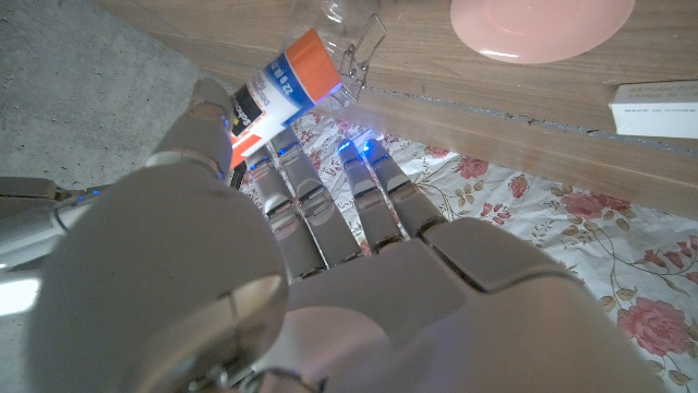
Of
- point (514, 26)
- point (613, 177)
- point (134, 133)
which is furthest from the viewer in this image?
point (134, 133)

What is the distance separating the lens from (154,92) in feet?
2.289

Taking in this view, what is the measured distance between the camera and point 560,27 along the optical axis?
16.4 centimetres

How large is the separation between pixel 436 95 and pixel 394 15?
14.4 cm

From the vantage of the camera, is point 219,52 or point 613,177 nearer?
point 613,177

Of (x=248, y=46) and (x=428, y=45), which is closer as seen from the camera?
(x=428, y=45)

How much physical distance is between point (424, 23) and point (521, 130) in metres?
0.223

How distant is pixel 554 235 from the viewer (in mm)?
475

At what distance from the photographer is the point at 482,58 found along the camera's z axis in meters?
0.232

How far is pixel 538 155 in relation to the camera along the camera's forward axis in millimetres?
402

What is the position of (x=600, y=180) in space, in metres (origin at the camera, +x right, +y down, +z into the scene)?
(0.424, -0.033, 0.403)

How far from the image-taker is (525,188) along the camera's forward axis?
515mm

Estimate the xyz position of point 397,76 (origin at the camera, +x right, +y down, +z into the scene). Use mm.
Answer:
(74, -158, 335)

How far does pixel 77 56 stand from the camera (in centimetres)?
56.8

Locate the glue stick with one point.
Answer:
(277, 93)

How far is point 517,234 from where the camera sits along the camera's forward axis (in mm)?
502

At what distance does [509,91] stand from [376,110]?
0.277 meters

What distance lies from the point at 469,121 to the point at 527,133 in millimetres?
77
